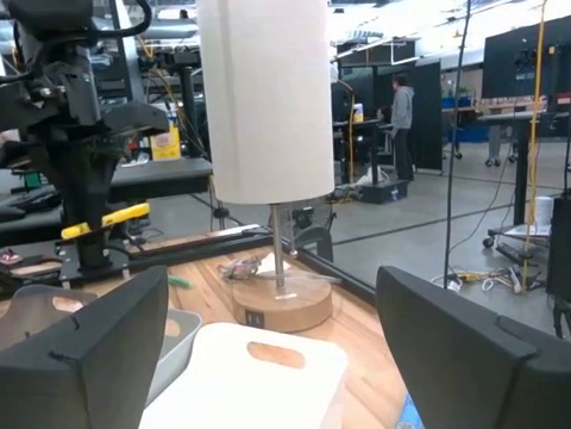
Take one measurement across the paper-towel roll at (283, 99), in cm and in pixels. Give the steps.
Real size ≈ 13.8 cm
Opposite edges: (207, 102), (330, 98)
Apparent size = √((330 − 207)² + (102 − 98)²) = 123 px
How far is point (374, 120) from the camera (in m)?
4.89
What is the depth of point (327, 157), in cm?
44.4
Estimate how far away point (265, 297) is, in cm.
52.3
